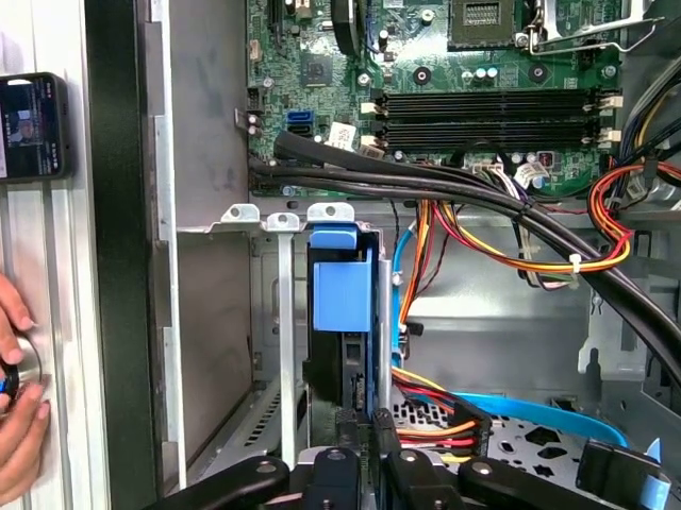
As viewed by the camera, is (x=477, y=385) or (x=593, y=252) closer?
(x=593, y=252)

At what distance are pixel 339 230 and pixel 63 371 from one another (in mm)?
319

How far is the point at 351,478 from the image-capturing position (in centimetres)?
9.8

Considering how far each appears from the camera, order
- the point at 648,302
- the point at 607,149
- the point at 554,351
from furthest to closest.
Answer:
the point at 554,351 → the point at 607,149 → the point at 648,302

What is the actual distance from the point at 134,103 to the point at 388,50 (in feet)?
0.636

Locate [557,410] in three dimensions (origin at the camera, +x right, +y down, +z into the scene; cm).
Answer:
(13.7, 9.6, 26.5)

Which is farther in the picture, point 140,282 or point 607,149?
point 607,149

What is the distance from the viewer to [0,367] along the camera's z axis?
32.8cm

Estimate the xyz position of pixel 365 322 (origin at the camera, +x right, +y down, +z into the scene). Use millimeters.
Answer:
(9, 24, 157)

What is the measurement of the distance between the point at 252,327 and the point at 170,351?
0.547 feet

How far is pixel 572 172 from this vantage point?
27.6 cm

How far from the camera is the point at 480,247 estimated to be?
8.71 inches

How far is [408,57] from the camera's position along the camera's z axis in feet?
0.921

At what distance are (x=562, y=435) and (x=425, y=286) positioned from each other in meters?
0.129

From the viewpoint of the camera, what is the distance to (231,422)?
25.1cm

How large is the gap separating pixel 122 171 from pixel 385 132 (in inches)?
7.06

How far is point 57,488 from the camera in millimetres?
356

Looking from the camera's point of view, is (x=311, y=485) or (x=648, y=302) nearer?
(x=311, y=485)

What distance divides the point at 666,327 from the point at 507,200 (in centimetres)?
9.2

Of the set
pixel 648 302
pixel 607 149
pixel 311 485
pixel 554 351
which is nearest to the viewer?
pixel 311 485

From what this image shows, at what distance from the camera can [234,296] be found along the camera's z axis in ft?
0.923

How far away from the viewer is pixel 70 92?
0.325m

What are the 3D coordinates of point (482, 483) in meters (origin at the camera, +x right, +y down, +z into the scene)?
(0.033, 0.052, 0.097)
